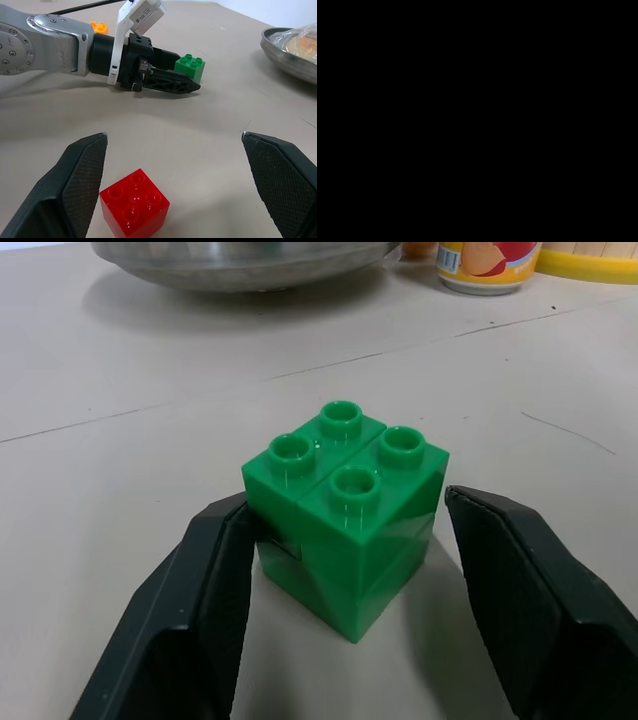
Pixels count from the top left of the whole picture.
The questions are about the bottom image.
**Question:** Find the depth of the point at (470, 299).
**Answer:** Around 0.253 m

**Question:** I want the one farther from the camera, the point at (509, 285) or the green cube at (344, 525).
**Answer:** The point at (509, 285)

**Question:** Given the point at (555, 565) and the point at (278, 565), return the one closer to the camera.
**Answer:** The point at (555, 565)

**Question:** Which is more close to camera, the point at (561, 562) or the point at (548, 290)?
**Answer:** The point at (561, 562)

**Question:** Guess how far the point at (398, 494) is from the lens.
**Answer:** Around 0.080 m

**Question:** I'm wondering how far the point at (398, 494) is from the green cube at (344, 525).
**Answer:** Around 0.014 m

